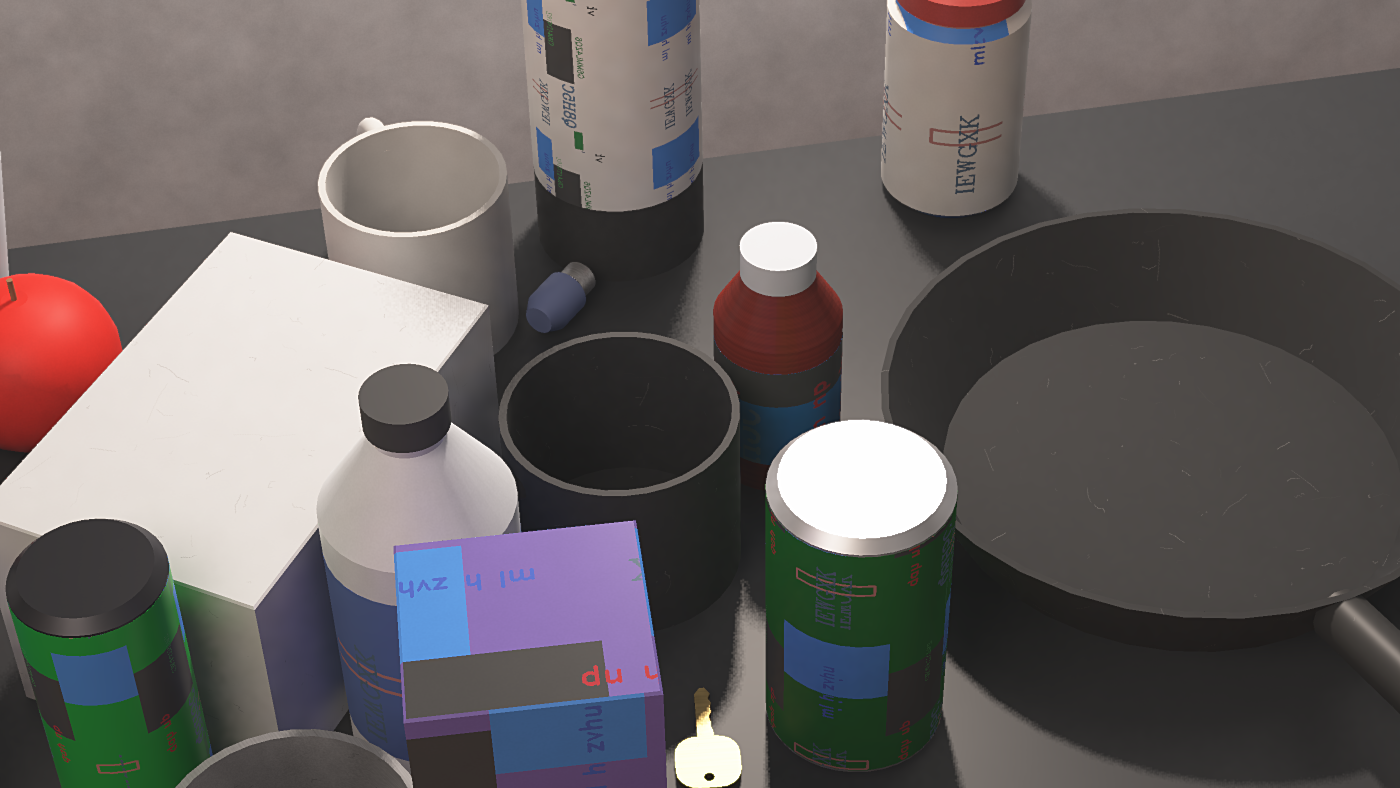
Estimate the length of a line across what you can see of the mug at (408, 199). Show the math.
Physical size ≈ 9.0 cm
Opposite edges: (331, 155), (514, 260)
Size in the image = √((514 − 331)² + (260 − 155)²) = 211 px
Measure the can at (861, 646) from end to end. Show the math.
Physical size ≈ 13.2 cm
Opposite edges: (861, 420), (861, 771)
Size in the image = 771 − 420 = 351 px
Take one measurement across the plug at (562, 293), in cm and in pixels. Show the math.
Physical size ≈ 3.8 cm
Opposite edges: (532, 326), (588, 267)
Size in the image = √((588 − 532)² + (326 − 267)²) = 81 px
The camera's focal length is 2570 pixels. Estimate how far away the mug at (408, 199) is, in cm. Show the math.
Distance = focal length × physical size ÷ size in the image = 2570 × 9.0 ÷ 211 = 109.6 cm
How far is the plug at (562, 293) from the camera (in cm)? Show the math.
Distance = focal length × physical size ÷ size in the image = 2570 × 3.8 ÷ 81 = 120.6 cm
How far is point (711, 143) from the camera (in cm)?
164.4
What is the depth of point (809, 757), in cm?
94.0
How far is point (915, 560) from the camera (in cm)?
86.9
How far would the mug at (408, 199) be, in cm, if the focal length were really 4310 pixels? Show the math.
Distance = focal length × physical size ÷ size in the image = 4310 × 9.0 ÷ 211 = 183.8 cm
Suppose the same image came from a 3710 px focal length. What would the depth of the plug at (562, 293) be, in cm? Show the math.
Distance = focal length × physical size ÷ size in the image = 3710 × 3.8 ÷ 81 = 174.0 cm
